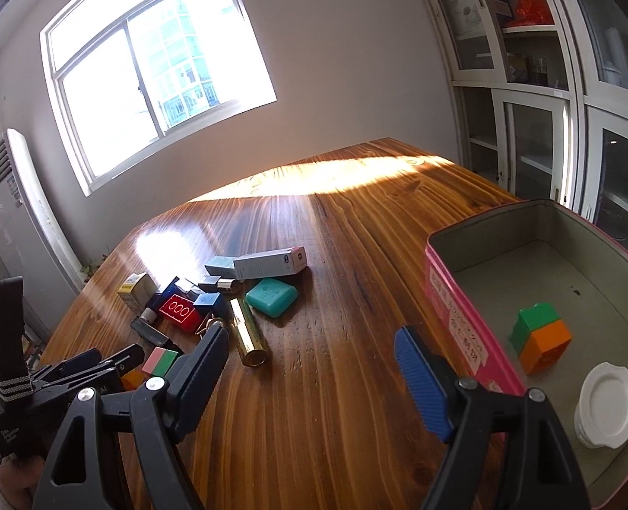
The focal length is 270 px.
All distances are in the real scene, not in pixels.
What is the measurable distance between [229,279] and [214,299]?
0.159 ft

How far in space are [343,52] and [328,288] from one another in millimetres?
1279

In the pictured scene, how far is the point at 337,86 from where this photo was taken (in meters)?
1.116

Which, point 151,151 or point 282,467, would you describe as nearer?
point 282,467

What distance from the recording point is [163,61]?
995 mm

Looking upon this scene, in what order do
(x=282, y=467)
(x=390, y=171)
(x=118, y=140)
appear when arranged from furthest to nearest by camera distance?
(x=118, y=140), (x=390, y=171), (x=282, y=467)

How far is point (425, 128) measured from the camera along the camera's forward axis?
1.252 metres

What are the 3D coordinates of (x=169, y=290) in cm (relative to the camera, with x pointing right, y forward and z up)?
(-20.6, 33.7, -5.1)

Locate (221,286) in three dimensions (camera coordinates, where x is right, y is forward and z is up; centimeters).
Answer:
(-11.2, 30.8, -3.9)

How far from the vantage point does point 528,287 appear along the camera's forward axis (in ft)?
0.612

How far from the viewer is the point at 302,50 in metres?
1.005

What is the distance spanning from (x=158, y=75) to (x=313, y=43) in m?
0.862

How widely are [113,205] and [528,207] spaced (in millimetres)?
1839

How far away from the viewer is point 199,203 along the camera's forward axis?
0.741m

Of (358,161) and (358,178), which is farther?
(358,161)

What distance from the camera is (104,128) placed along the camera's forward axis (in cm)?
113.2

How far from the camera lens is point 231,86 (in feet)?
3.705
